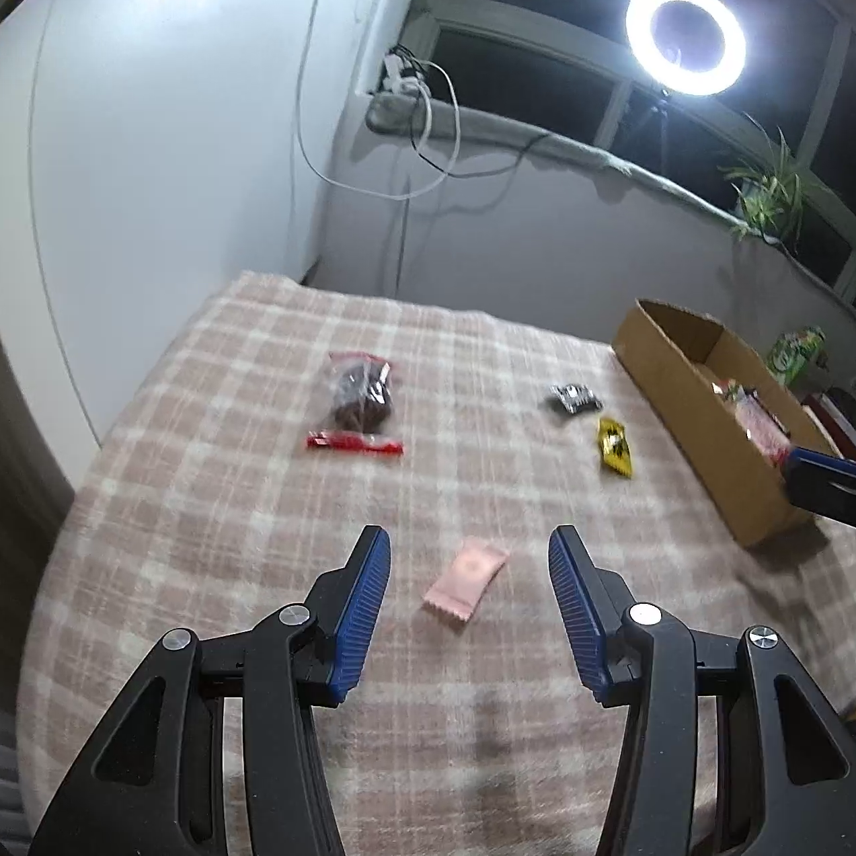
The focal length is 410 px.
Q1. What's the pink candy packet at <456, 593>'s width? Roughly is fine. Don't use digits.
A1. Two centimetres

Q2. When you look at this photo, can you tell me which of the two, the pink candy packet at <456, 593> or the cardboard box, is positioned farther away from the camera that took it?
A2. The cardboard box

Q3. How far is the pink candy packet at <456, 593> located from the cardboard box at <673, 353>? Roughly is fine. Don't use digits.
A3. Twenty-six centimetres

